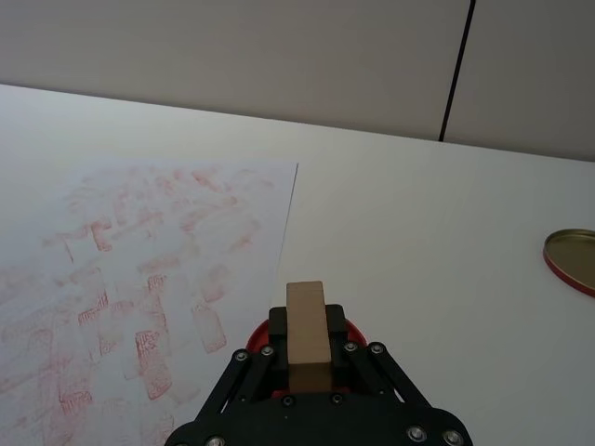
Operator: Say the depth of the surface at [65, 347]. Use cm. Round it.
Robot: 20 centimetres
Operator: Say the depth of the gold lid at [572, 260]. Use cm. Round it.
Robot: 25 centimetres
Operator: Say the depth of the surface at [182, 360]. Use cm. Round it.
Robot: 19 centimetres
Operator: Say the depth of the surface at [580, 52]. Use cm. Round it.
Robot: 34 centimetres
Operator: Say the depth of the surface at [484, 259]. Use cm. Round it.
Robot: 25 centimetres
